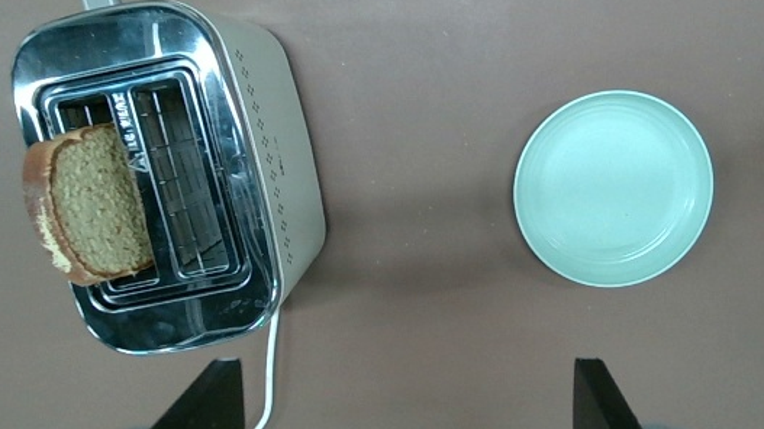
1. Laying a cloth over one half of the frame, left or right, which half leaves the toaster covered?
left
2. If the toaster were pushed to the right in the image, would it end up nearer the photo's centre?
yes
